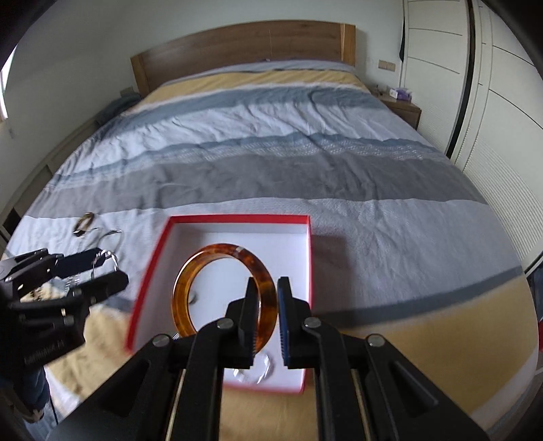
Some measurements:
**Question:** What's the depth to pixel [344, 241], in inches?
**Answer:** Approximately 10.8 inches.

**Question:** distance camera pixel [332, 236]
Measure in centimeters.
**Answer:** Approximately 28.2 centimeters.

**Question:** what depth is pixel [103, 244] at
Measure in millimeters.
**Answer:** Somewhere near 310 millimeters.

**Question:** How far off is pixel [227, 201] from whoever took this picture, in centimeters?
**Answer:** Estimated at 34.5 centimeters.

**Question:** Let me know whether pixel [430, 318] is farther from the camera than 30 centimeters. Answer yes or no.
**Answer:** No

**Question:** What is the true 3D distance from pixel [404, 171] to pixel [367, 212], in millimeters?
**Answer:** It's about 183 millimeters.

